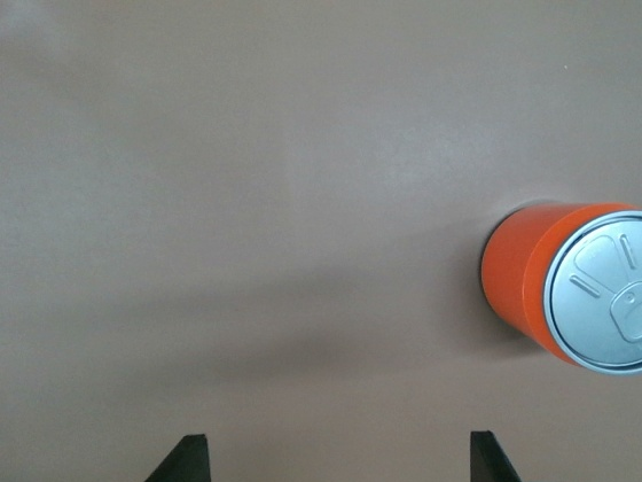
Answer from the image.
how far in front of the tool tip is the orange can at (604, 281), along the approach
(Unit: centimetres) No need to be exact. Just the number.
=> 27
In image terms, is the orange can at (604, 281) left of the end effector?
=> No.
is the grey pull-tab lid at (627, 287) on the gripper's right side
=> Yes.
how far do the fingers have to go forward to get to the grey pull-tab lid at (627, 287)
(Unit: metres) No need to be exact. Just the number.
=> 0.27
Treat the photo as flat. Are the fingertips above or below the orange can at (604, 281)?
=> Below.
